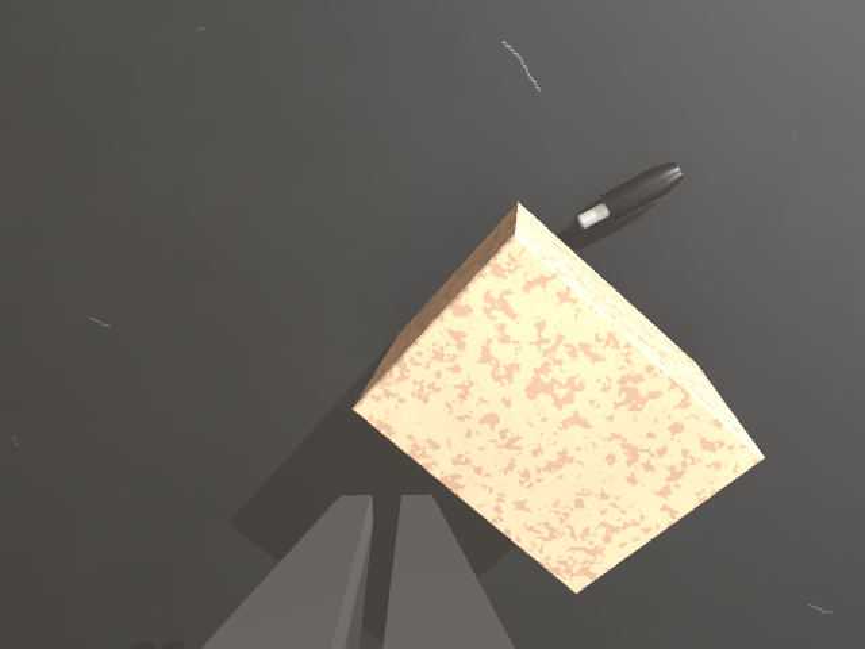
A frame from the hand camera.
Question: Is the separation between the plug and the tool tip below 0.2 meters?
Answer: Yes.

Question: In the camera on the hand, the box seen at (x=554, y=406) is how much up or down from the gripper center line?
Answer: Up 0.006 meters.

Question: Need to align with pixel (x=707, y=534): what's my horizontal and vertical correction?
Answer: Right 0.136 meters, then down 0.086 meters.

Question: How far is the box in front of your fingers, counting only the direction they point?
Answer: 0.042 meters.

Question: Tell me the along-axis distance from the gripper's tips to pixel (x=147, y=311).
Answer: 0.144 meters.

